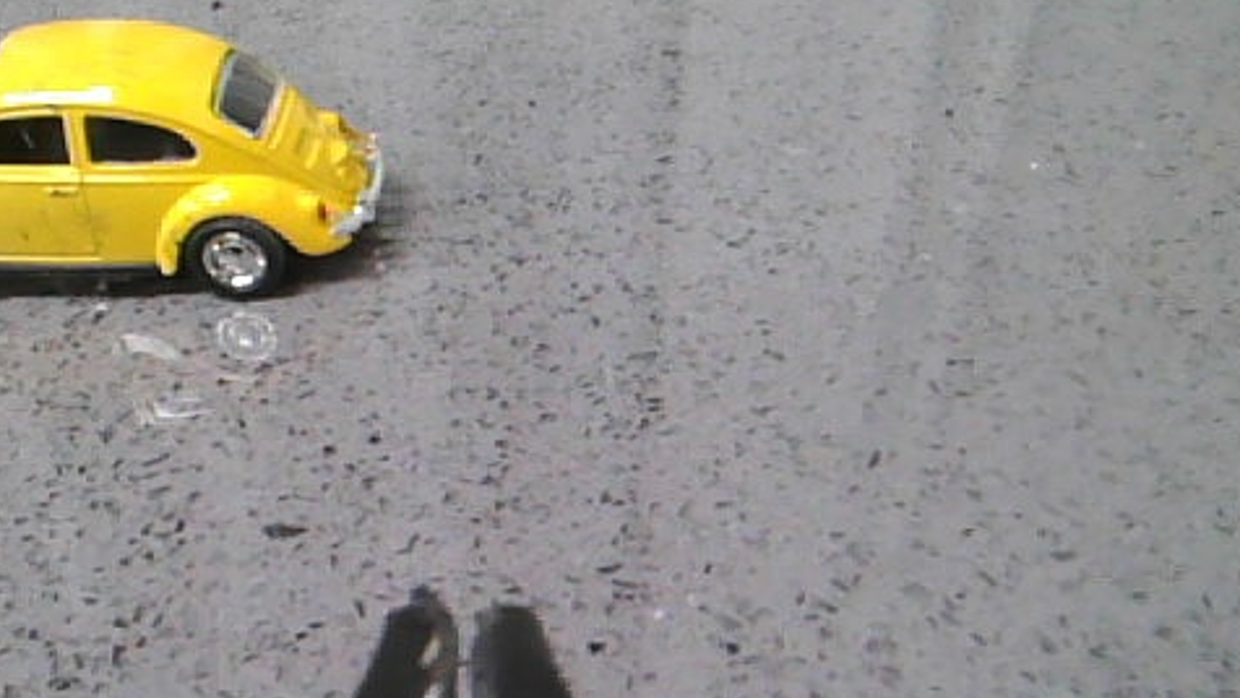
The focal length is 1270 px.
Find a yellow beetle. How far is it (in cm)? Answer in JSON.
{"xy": [84, 160], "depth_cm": 22.8}
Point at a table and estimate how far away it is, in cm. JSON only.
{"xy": [967, 272], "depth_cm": 23.5}
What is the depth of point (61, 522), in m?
0.195
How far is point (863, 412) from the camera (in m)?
0.206
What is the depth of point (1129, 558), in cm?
18.0
